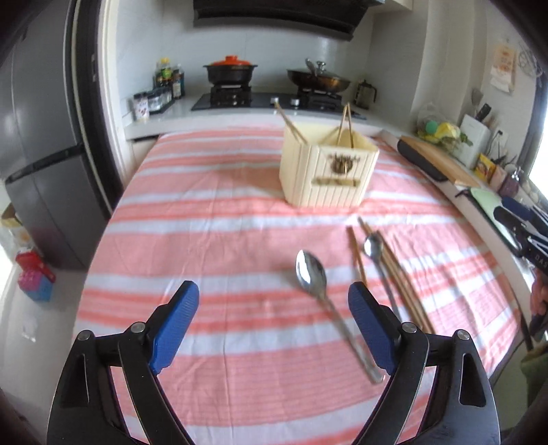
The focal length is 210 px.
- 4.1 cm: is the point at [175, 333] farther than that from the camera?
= Yes.
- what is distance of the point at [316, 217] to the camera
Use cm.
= 37.1
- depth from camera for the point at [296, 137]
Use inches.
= 12.6
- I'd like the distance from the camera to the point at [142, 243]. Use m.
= 0.291
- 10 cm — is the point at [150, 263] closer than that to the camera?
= No.
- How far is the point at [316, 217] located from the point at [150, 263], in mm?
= 285
